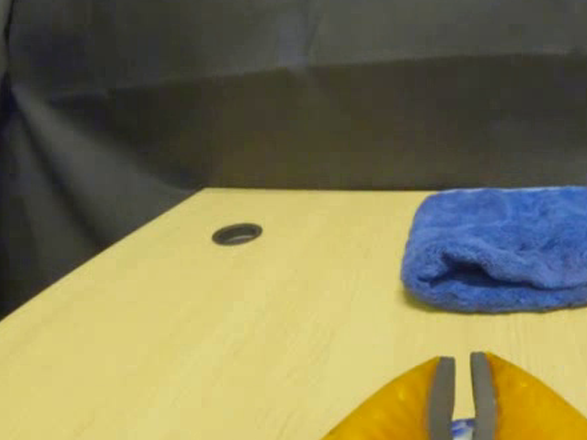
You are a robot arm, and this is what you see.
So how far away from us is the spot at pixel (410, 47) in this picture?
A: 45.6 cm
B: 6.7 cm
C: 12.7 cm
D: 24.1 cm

A

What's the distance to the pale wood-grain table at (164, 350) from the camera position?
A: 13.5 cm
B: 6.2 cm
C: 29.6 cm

C

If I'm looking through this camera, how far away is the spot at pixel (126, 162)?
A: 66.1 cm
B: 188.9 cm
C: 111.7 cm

A

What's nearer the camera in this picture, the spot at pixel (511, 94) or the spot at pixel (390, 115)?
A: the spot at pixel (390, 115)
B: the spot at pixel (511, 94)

B

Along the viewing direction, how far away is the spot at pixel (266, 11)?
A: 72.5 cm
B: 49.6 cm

B

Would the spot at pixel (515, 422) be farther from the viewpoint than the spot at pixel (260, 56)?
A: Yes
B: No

B

